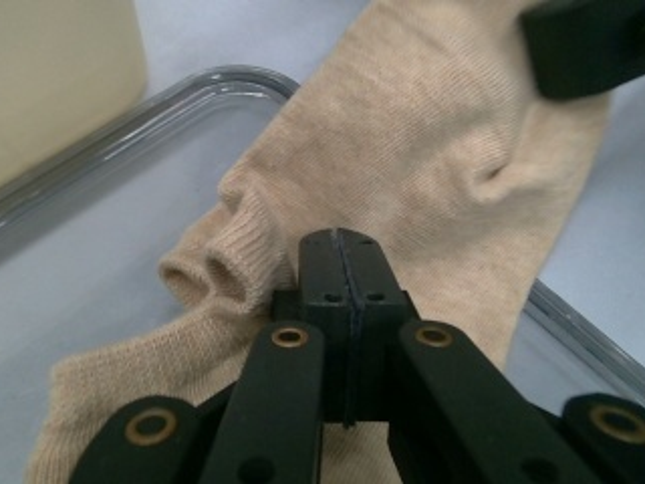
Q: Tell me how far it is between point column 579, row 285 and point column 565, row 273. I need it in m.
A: Approximately 0.005 m
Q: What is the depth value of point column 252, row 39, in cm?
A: Approximately 17.0 cm
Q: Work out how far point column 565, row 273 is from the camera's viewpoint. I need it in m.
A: Approximately 0.140 m
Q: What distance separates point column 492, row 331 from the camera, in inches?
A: Approximately 4.2 in
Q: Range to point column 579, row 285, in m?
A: Approximately 0.138 m
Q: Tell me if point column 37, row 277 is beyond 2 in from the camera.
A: Yes
